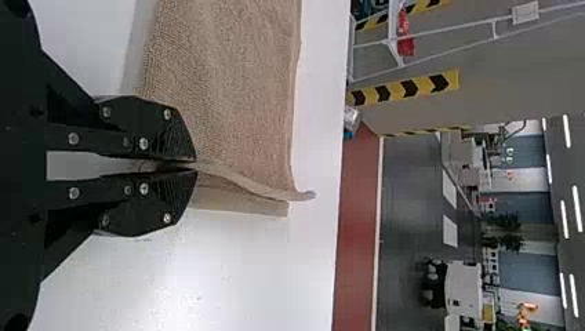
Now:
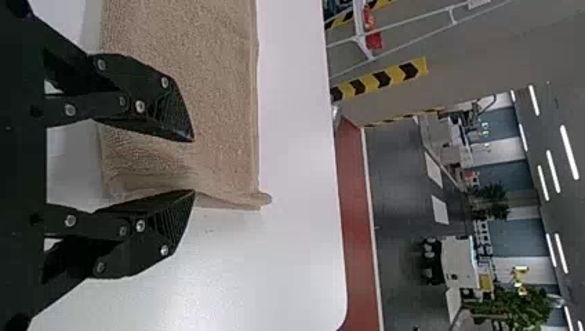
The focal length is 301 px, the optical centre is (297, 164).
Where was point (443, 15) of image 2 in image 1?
[484, 28]
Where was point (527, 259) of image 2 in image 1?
[536, 296]
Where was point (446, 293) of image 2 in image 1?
[445, 318]
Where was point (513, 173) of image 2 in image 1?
[533, 204]
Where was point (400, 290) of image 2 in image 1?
[397, 308]
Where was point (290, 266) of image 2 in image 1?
[261, 289]
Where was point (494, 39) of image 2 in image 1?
[537, 59]
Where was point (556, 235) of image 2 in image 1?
[571, 276]
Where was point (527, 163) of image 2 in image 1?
[550, 196]
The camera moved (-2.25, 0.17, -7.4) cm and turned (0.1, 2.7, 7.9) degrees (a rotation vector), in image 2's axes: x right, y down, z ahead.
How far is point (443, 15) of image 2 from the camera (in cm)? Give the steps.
Match in image 1: (484, 28)
Lens distortion: small
Without the rotation = (484, 28) rotated by (-0.1, -2.7, -7.9) degrees = (445, 9)
Disparity in y = 9 - 15 = -6 px, too small to triangulate
Depth ~ 198.5 cm
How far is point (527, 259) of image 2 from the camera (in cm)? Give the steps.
Match in image 1: (536, 296)
Lens distortion: small
Without the rotation = (536, 296) rotated by (-0.1, -2.7, -7.9) degrees = (529, 260)
Disparity in x = 529 - 527 = 2 px, too small to triangulate
Depth ~ 1150.0 cm
